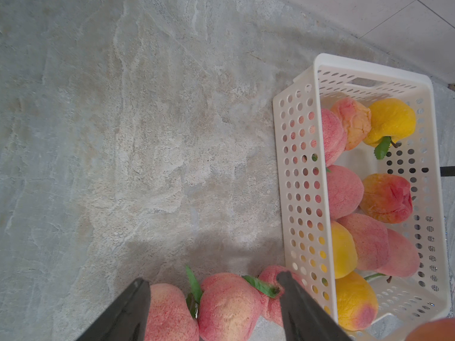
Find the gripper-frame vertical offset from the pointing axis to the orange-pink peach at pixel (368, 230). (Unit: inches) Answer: Down 4.1 inches.
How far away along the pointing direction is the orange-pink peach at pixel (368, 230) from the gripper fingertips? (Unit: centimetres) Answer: 14.4 centimetres.
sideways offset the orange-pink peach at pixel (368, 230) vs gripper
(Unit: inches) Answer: Right 8.0 inches.
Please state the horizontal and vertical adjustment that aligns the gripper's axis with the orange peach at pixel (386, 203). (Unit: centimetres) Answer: Right 25.3 centimetres and down 8.9 centimetres.
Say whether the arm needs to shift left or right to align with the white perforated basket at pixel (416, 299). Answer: Right.
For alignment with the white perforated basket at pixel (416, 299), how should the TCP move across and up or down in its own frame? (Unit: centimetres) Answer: Right 31.8 centimetres and down 22.8 centimetres.
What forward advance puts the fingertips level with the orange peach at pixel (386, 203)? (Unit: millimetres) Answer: 183 millimetres.
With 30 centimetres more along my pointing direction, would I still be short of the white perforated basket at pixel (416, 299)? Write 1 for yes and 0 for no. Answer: 0
